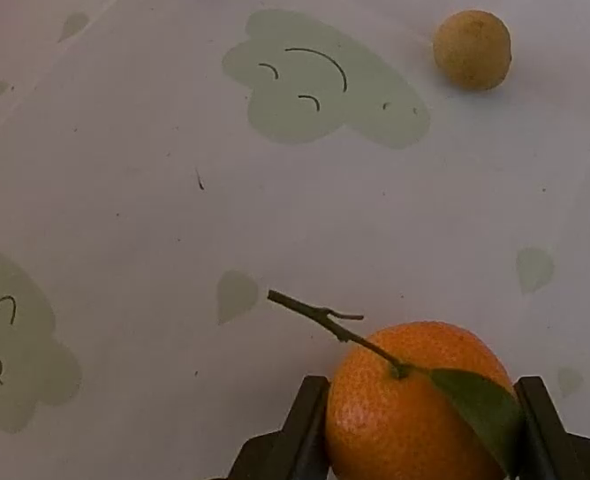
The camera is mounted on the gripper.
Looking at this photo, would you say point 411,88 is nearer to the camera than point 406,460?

no

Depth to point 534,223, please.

0.135 m

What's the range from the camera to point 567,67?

0.151 m

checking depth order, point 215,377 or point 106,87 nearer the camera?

point 215,377

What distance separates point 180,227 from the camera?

0.144 m

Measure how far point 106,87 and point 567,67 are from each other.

0.147 m

